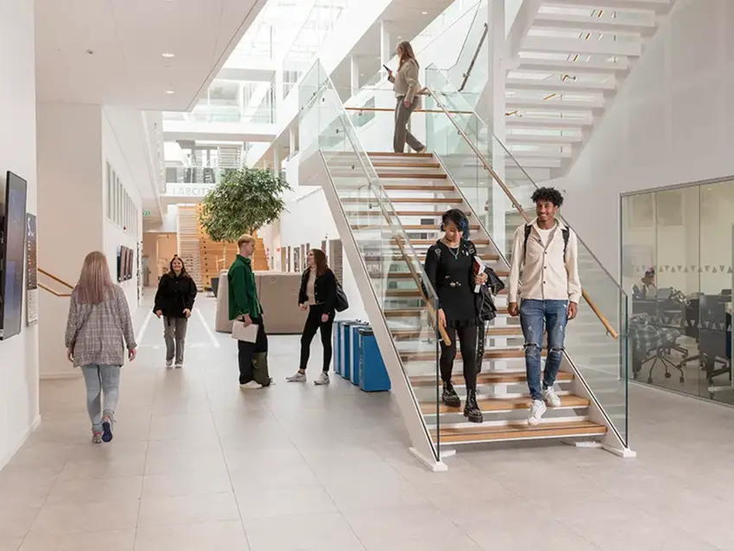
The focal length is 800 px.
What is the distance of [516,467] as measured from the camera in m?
6.05

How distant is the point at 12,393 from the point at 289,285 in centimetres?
1052

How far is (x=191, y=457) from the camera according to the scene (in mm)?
6394

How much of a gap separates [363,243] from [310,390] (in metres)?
2.05

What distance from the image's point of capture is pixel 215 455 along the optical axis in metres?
6.44

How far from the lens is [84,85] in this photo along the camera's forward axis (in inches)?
414

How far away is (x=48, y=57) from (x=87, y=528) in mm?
6304

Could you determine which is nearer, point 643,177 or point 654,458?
point 654,458

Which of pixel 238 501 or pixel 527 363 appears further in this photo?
pixel 527 363

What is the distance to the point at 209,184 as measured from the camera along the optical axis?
37.4m

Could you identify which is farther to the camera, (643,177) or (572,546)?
(643,177)

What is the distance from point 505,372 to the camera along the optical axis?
7.42 meters

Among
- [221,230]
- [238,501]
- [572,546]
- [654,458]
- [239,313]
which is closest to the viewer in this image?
[572,546]

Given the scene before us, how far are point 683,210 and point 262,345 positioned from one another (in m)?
5.31

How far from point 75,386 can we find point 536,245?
6414 mm

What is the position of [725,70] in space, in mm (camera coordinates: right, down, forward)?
(3871, -2215, 8661)

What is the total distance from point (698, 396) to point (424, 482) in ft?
16.3

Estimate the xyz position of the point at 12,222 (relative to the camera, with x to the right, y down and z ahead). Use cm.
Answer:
(-269, -40, 610)

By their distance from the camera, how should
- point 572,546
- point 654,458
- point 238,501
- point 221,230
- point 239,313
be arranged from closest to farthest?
1. point 572,546
2. point 238,501
3. point 654,458
4. point 239,313
5. point 221,230

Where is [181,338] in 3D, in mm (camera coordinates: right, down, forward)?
(-2711, 914, 11742)

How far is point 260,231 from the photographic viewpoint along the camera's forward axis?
134 ft

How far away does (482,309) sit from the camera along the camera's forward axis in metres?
6.63

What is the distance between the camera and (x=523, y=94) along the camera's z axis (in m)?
11.5
